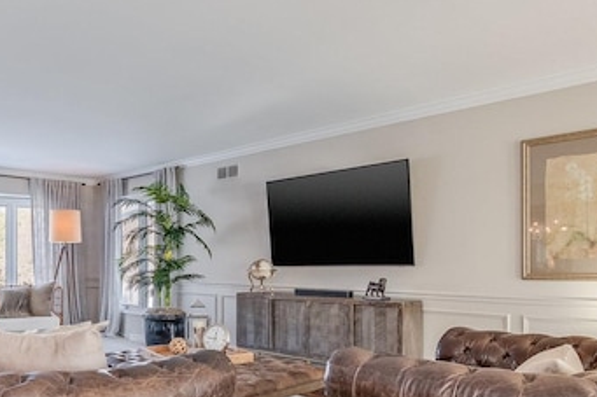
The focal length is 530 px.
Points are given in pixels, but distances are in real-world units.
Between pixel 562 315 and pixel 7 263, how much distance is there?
6.34 m

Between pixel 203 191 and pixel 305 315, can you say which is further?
pixel 203 191

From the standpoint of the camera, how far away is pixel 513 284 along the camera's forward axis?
13.8ft

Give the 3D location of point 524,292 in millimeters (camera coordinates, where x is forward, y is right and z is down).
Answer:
(4154, 1599, 709)

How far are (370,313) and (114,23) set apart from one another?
2942mm

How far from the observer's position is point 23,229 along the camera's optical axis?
22.3 ft

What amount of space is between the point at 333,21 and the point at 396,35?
44cm

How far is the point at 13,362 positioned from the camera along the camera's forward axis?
176 cm

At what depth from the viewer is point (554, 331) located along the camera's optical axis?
4016 mm

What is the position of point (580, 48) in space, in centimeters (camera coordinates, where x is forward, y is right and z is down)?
(362, 163, -87)

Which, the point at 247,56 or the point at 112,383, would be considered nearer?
the point at 112,383

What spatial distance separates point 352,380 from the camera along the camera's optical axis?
191cm

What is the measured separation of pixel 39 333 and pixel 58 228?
15.5ft

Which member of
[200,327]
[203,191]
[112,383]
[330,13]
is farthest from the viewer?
[203,191]

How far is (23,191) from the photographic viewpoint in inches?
267

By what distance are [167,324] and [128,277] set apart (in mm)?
1647

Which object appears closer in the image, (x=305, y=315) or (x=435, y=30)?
(x=435, y=30)

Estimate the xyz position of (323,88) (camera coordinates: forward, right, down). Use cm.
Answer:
(409, 15, -80)

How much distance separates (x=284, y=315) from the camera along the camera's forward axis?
194 inches

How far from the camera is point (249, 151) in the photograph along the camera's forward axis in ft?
19.1

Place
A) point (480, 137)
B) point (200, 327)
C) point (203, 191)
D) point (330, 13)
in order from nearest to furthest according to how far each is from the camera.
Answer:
point (330, 13) → point (200, 327) → point (480, 137) → point (203, 191)

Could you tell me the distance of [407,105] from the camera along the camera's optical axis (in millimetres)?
4662

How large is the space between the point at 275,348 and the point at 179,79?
8.68 feet
